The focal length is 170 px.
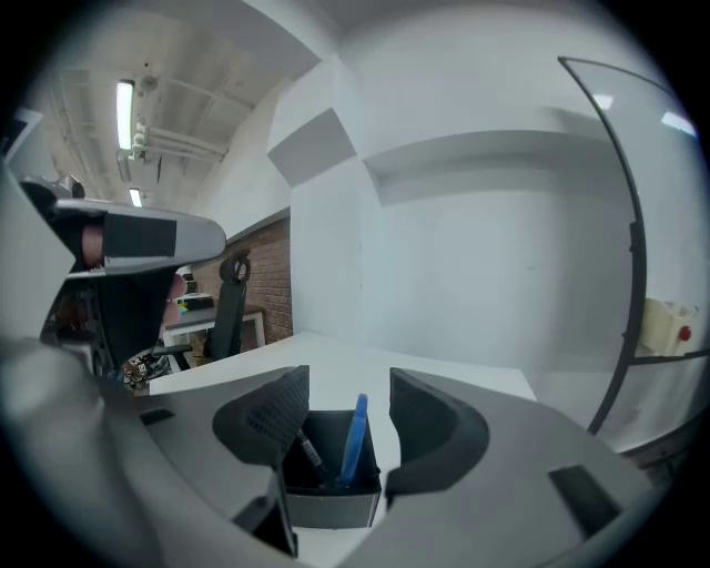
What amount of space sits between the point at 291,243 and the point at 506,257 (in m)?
0.91

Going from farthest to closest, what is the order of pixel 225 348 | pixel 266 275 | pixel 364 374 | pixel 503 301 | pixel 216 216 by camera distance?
pixel 216 216, pixel 266 275, pixel 225 348, pixel 503 301, pixel 364 374

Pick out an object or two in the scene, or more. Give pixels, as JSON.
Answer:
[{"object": "scissors", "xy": [353, 438]}, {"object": "dark square container", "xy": [327, 493]}]

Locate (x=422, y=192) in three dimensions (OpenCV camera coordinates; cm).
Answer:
(28.3, -37.8, 61.2)

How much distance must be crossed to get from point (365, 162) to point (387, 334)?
2.433 ft

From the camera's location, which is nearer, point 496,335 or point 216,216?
point 496,335

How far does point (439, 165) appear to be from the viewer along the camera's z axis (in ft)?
1.83

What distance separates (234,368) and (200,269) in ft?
12.29

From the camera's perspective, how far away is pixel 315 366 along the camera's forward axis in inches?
17.34

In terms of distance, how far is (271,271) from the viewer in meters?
1.24

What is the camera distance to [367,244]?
599 mm

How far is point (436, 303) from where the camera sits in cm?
61.5

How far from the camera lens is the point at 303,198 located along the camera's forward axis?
2.375ft

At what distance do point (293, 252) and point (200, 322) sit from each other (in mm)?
880

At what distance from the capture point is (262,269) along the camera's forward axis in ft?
4.31

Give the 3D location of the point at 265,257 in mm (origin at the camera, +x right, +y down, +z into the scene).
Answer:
(-719, -216, 1278)

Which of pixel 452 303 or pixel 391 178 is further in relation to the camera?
pixel 391 178

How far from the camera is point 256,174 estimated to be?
1.10 meters
